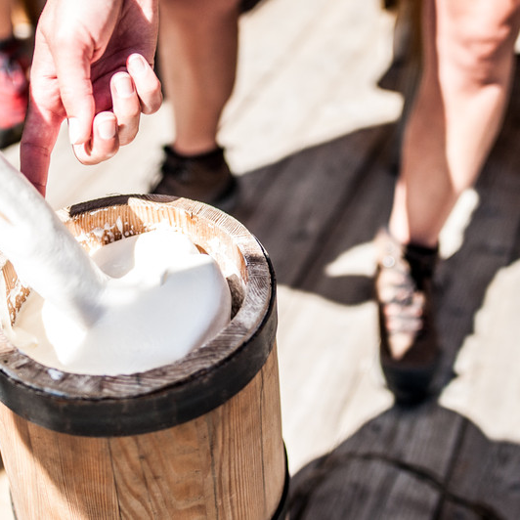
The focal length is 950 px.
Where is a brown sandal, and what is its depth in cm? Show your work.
Pixel: (406, 319)
Endpoints: (394, 238), (411, 403)
Apparent span = √((411 − 394)² + (403 − 238)²) = 166 px
True span ≈ 21.6 cm
Depth = focal length × true span ÷ apparent span = 950 × 21.6 ÷ 166 = 123.6 cm
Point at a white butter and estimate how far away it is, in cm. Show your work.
Pixel: (133, 309)
Endpoints: (23, 352), (221, 276)
Apparent span = √((221 − 23)² + (352 − 276)²) = 212 px
True span ≈ 17.6 cm
Depth = focal length × true span ÷ apparent span = 950 × 17.6 ÷ 212 = 78.9 cm
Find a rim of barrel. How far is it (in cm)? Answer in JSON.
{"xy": [127, 391], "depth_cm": 71.7}
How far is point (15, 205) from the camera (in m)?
0.729
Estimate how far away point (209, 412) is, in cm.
74.2
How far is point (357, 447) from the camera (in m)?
1.182
